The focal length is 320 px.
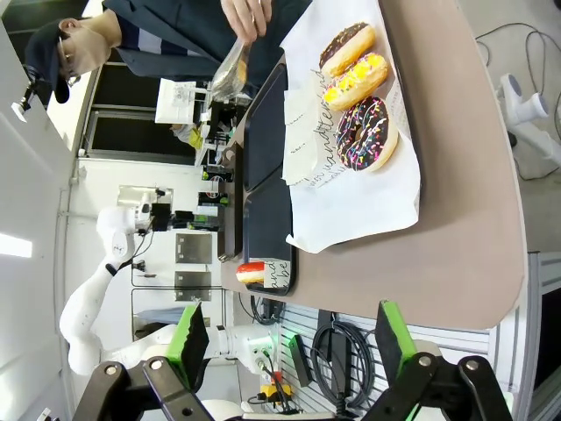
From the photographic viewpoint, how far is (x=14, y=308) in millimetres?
2197

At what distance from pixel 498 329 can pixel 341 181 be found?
28.3 cm

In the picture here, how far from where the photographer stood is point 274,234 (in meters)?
0.680

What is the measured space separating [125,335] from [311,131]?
3.947 meters

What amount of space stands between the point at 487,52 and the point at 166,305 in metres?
3.969

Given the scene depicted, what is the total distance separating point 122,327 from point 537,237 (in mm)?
4091

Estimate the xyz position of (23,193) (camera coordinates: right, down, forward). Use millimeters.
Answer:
(-2471, -265, 2431)

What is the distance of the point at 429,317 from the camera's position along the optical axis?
0.281 m

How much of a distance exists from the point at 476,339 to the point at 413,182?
0.246 m

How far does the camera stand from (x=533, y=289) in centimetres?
29.1

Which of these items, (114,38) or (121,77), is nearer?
(114,38)

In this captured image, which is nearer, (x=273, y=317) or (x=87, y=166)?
(x=273, y=317)

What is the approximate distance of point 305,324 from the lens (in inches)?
34.22

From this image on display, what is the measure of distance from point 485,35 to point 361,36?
3.633 ft

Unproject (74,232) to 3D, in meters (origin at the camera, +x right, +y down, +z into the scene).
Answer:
(-2.571, 0.158, 3.524)

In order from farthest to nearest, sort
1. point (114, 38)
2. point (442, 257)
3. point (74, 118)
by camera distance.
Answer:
point (74, 118)
point (114, 38)
point (442, 257)

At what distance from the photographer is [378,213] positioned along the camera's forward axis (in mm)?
333

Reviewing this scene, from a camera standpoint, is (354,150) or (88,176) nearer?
(354,150)

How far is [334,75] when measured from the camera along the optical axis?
1.131 ft

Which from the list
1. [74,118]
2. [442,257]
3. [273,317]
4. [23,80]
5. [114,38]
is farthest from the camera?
[74,118]

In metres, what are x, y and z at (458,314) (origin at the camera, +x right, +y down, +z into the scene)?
(0.164, 0.084, 0.246)

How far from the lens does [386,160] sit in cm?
31.7

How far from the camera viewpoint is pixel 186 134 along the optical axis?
125.34 inches
